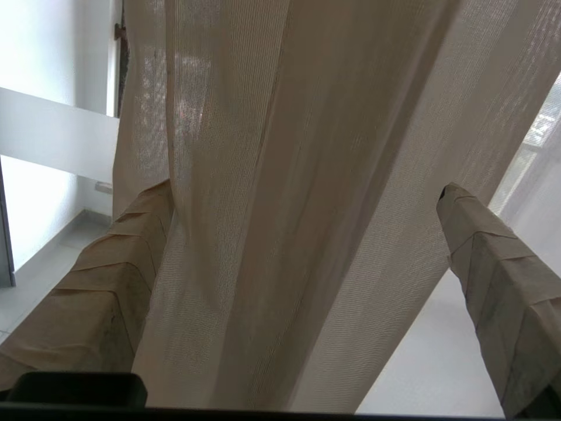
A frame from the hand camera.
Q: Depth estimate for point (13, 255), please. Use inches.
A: approx. 65.3in
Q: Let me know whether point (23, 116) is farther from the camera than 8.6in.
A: yes
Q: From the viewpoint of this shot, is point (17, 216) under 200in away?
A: yes
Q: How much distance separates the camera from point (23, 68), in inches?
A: approx. 56.8in
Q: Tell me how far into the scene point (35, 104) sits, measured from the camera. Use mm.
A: approx. 352mm
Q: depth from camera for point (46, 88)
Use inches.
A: approx. 63.2in
